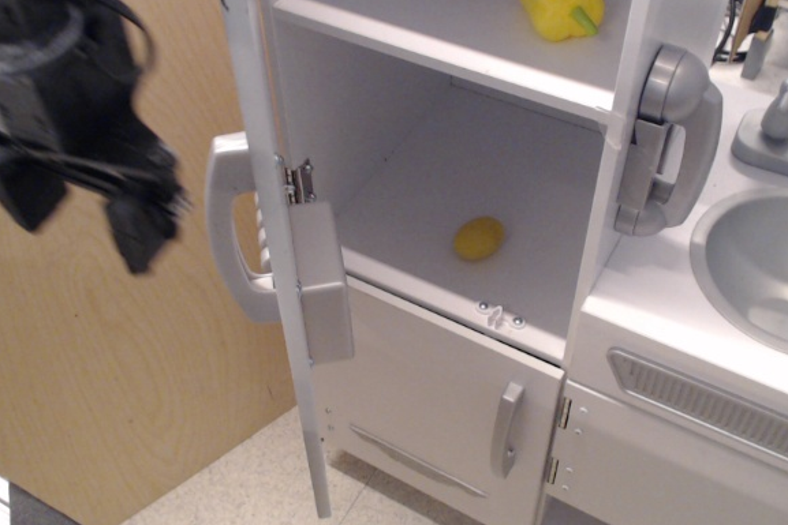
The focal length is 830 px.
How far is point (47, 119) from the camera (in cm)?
27.9
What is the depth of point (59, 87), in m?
0.28
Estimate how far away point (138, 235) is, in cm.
30.8
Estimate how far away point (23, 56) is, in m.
0.25
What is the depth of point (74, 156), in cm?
29.1
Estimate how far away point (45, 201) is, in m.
0.35
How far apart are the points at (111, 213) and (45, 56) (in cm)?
6.5
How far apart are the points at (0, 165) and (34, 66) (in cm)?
7.9
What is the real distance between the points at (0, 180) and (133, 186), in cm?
6.5
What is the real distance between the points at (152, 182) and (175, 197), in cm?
1.0
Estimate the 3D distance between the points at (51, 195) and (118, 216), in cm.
7.2
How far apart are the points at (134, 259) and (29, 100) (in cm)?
7.8
